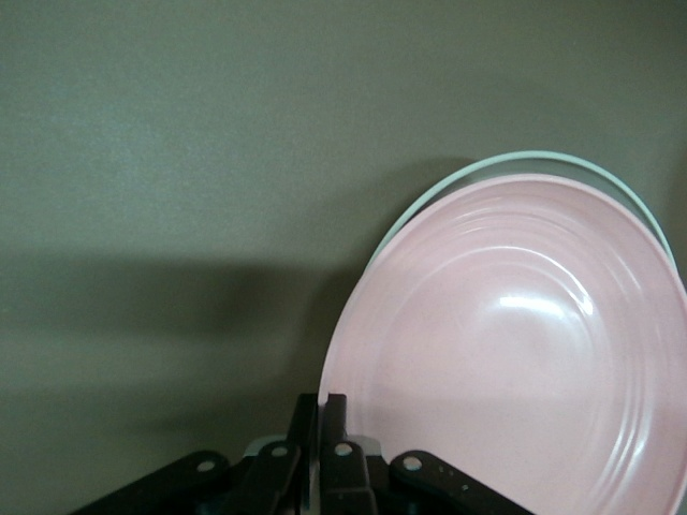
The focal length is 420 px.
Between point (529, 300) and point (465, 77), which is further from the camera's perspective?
point (465, 77)

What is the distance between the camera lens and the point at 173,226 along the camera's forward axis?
0.168 metres

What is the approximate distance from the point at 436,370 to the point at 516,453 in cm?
5.8

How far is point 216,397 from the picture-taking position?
0.178 metres

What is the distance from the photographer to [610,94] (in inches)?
9.40

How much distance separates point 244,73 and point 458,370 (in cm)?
15.5

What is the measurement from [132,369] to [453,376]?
133 millimetres

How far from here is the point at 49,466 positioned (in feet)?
0.522

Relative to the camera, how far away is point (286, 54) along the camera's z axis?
17.7 cm

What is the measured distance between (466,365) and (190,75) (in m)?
0.166

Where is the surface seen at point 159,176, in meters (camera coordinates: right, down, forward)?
(-0.074, -0.034, 0.164)

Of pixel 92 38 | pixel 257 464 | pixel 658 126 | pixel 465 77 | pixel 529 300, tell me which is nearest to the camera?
pixel 257 464

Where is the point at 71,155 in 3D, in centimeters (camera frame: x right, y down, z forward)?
(-10.3, -4.0, 15.4)

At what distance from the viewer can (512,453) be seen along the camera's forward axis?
18.7 centimetres

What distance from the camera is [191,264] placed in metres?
0.171

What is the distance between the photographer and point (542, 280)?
180mm

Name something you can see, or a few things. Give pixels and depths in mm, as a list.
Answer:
- pink plate [515,343]: 185 mm

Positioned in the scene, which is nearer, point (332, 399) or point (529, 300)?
point (332, 399)
